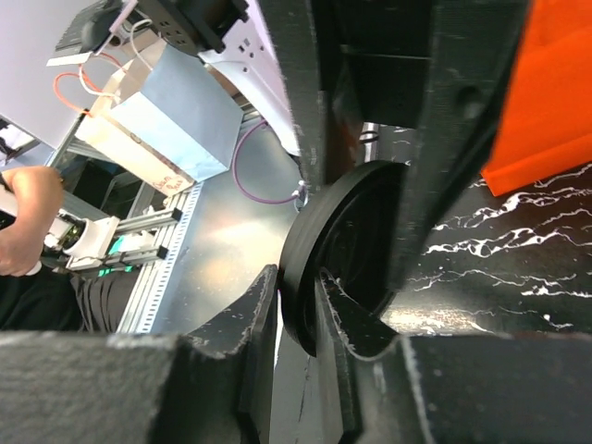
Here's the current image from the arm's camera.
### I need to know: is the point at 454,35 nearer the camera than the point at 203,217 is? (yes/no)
yes

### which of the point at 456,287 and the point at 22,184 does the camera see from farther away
the point at 22,184

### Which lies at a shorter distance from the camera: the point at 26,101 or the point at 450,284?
the point at 450,284

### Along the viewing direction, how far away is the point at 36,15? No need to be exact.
approximately 178 centimeters

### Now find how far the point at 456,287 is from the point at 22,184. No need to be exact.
approximately 91 centimeters

